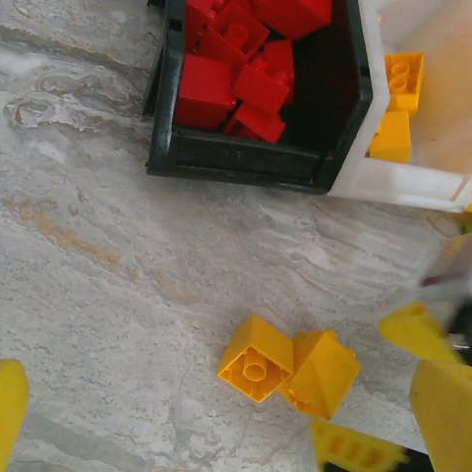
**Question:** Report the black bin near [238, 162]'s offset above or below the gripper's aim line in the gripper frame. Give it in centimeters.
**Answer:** up 1.3 cm

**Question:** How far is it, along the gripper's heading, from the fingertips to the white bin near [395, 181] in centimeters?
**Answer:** 18.6 cm

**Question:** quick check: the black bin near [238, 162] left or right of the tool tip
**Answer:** right

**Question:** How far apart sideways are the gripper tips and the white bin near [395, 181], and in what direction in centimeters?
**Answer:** right 12.1 cm

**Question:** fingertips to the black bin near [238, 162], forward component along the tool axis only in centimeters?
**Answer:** 15.6 cm

